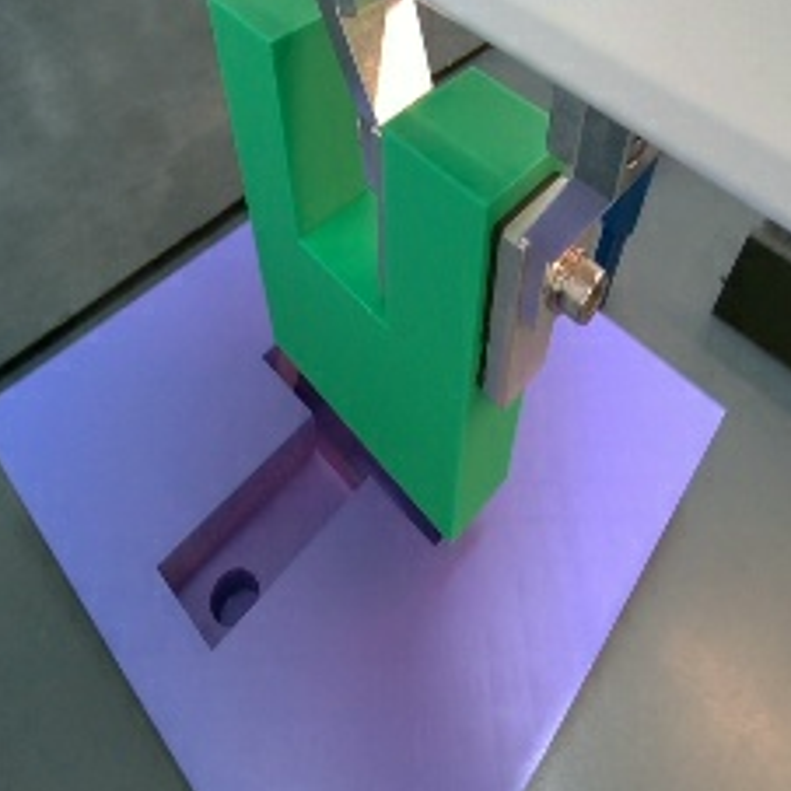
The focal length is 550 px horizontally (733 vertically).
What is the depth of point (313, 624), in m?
0.19
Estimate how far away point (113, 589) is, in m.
0.19
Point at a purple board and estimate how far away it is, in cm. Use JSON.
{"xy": [390, 701], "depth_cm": 18.1}
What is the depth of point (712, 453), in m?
0.30
